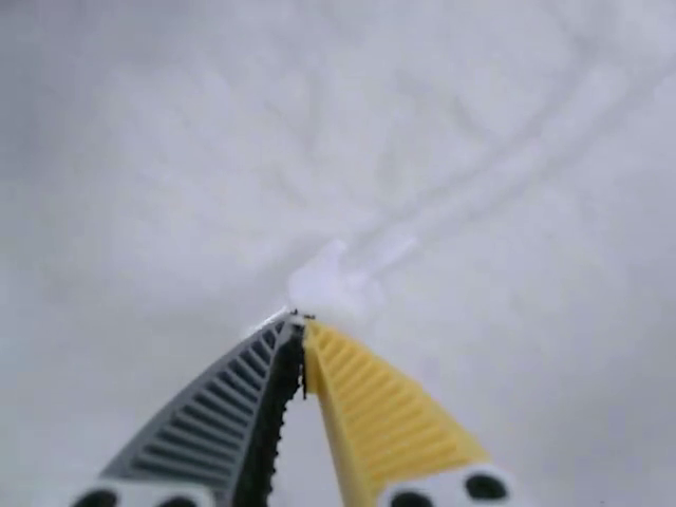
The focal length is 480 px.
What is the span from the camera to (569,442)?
0.15 metres

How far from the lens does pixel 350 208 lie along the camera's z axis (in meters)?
0.13

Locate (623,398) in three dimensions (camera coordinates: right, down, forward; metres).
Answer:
(0.086, 0.043, 0.144)

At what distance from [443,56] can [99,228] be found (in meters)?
0.10

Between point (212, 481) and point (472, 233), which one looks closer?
point (212, 481)

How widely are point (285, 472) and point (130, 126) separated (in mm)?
116

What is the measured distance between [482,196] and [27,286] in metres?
0.13

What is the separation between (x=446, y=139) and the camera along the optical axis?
0.12 meters

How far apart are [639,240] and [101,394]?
0.541 ft

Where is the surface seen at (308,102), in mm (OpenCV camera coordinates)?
(-8, -38, 119)

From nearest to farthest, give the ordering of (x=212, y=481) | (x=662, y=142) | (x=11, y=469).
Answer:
(x=212, y=481) < (x=662, y=142) < (x=11, y=469)

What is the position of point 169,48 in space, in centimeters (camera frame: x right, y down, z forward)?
(-4.1, -5.1, 11.7)

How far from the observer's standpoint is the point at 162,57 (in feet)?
0.39

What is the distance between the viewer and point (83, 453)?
0.16 meters

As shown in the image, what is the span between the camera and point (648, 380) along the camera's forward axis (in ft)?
0.47

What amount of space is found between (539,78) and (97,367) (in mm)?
150

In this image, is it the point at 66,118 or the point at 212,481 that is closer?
the point at 212,481

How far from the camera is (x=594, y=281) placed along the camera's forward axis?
0.13 metres

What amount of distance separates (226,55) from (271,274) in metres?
0.06

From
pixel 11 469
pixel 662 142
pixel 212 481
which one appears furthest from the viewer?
pixel 11 469

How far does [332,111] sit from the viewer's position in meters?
0.12

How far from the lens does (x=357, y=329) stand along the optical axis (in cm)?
14.0

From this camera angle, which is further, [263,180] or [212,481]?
[263,180]
